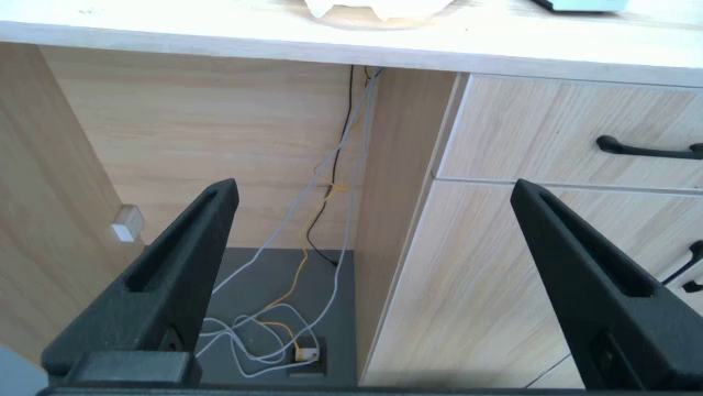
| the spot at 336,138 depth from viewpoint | 38.7 in |
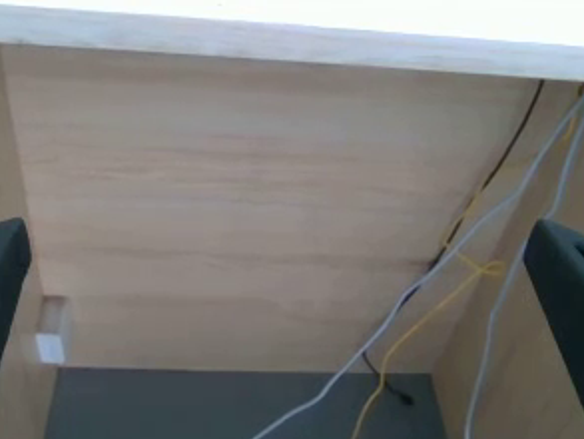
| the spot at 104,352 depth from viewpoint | 47.5 in |
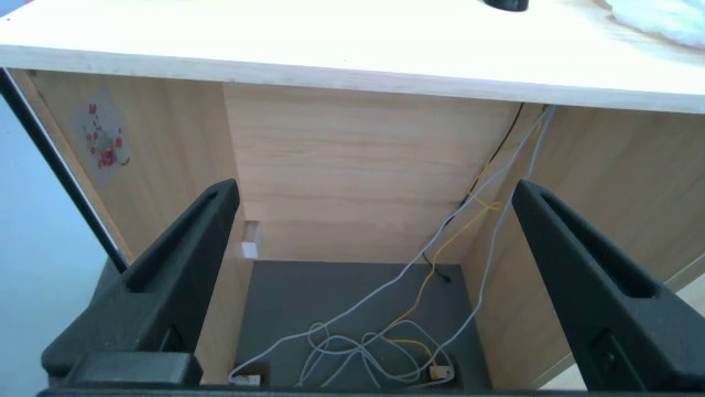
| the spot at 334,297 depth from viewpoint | 47.6 in |
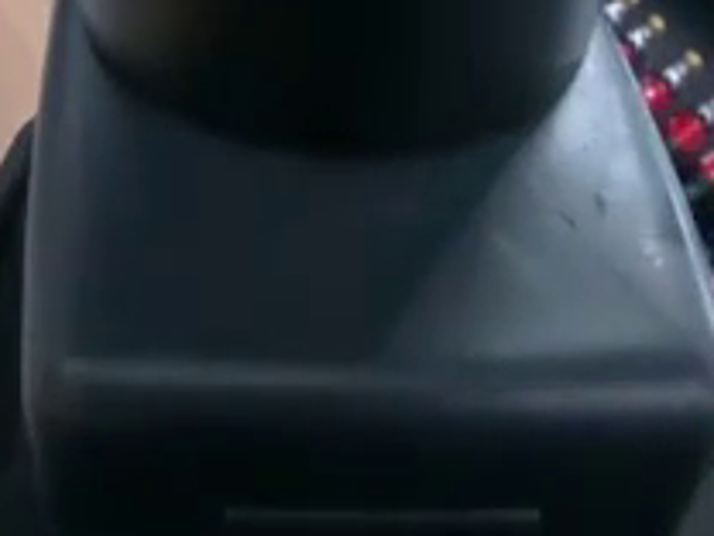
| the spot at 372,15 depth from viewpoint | 2.4 in |
